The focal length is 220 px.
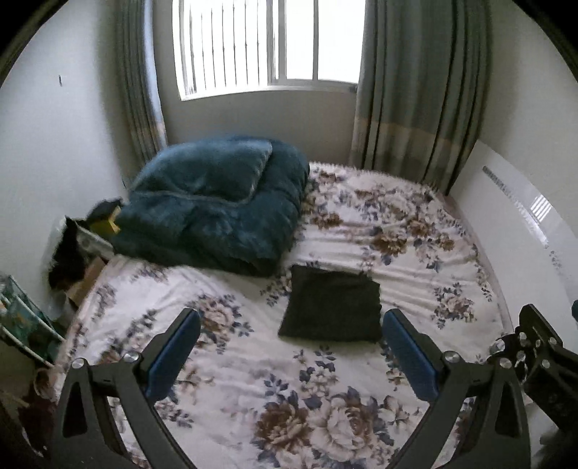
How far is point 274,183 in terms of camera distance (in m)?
0.949

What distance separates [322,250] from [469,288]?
69.5cm

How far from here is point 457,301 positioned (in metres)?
0.689

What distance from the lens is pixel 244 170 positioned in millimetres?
929

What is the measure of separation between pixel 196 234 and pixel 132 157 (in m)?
1.992

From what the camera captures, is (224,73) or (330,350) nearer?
(330,350)

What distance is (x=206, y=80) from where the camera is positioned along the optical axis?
1.558 metres

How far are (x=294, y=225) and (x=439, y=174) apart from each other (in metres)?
1.325

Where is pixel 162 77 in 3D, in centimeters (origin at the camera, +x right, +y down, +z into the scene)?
(-118.7, -163.7, 138.9)

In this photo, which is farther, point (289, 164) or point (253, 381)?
point (289, 164)

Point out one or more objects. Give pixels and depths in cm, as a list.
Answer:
- floral bedsheet (252, 360): 54.6 cm
- folded teal blanket (216, 205): 87.5 cm
- dark folded garment (332, 305): 68.8 cm

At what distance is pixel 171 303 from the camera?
2.158 ft

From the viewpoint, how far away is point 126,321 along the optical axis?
582 millimetres

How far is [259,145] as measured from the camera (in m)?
1.030

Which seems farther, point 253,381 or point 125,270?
point 125,270

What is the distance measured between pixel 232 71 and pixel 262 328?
2.037 metres

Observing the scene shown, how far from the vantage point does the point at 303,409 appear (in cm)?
46.0

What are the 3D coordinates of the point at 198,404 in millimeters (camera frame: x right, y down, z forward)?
(-231, 405, 440)
